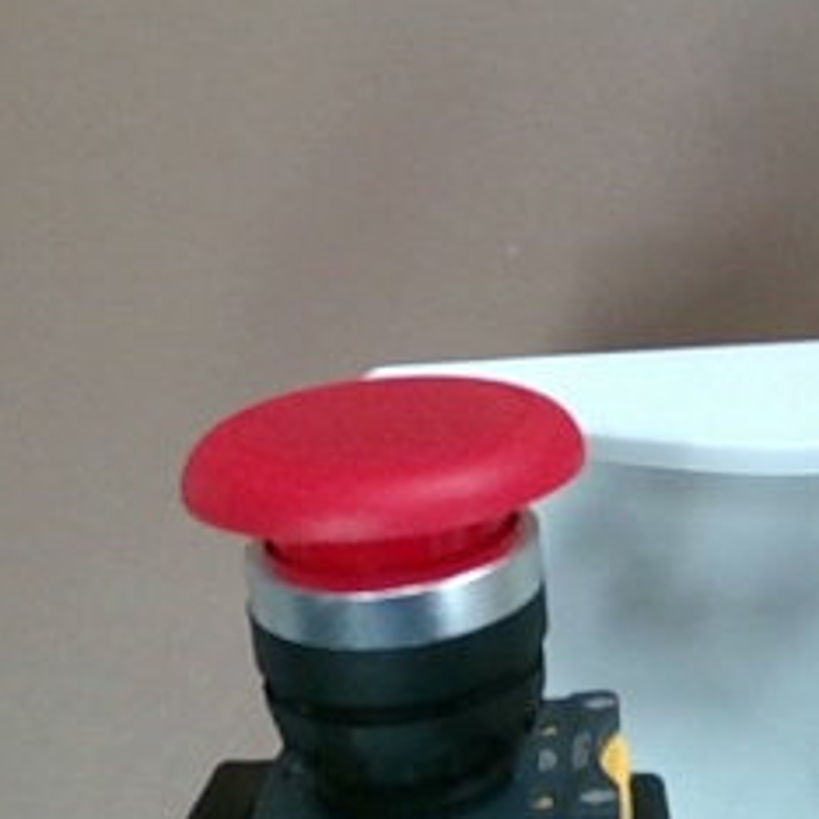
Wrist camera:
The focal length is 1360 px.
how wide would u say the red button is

35 millimeters.

